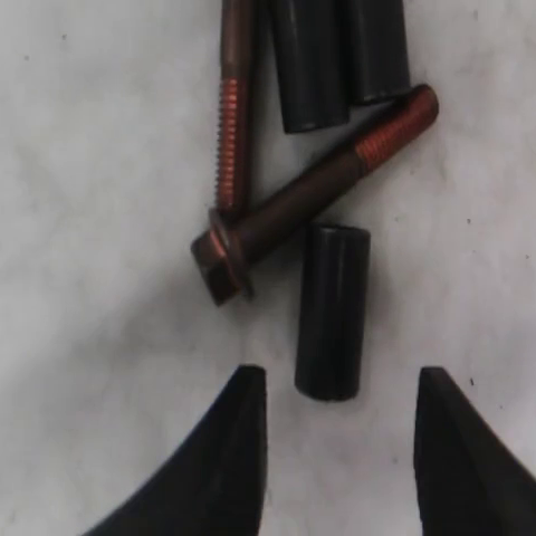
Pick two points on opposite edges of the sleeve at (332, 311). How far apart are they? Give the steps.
Physical size ≈ 4.1 cm
Endpoints: (326, 401), (338, 225)
Apparent size = √((338 - 326)² + (401 - 225)²) = 176 px
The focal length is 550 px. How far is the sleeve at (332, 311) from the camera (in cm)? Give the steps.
Depth = focal length × physical size / apparent size = 550 × 4.1 / 176 = 12.8 cm
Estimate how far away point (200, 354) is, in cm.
13.5
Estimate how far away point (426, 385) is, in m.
0.108
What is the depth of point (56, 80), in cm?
11.6
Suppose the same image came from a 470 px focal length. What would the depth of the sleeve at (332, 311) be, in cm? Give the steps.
Depth = focal length × physical size / apparent size = 470 × 4.1 / 176 = 10.9 cm
